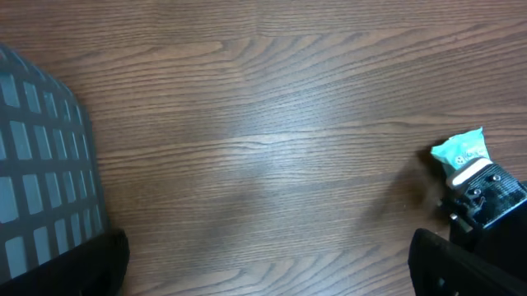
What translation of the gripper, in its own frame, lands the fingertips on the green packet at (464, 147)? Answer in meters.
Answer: 0.255 m to the right, 0.075 m down, 0.234 m forward
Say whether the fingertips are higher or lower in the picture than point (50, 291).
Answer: Higher
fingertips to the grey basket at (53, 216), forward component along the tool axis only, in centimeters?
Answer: Roughly 8.3 cm
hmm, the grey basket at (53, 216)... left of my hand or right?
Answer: Left
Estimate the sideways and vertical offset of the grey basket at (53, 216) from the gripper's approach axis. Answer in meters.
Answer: 0.156 m to the left, 0.060 m down
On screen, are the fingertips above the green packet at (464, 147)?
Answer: No
